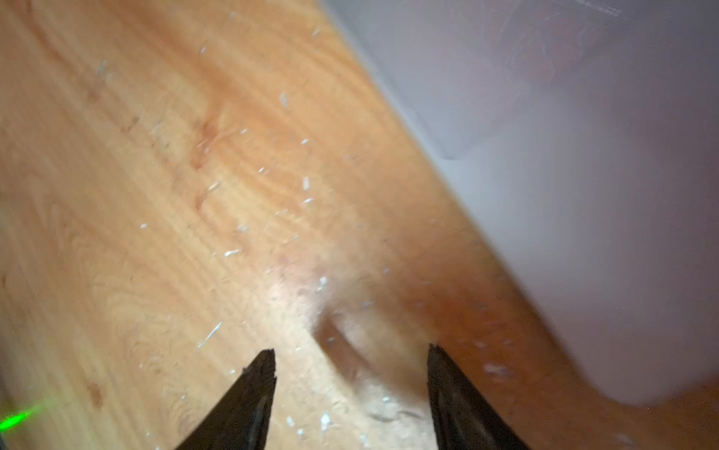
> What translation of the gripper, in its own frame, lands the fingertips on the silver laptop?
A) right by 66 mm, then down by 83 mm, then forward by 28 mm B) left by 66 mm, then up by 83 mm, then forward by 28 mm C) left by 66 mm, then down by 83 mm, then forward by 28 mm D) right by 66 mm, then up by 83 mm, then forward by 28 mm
D) right by 66 mm, then up by 83 mm, then forward by 28 mm
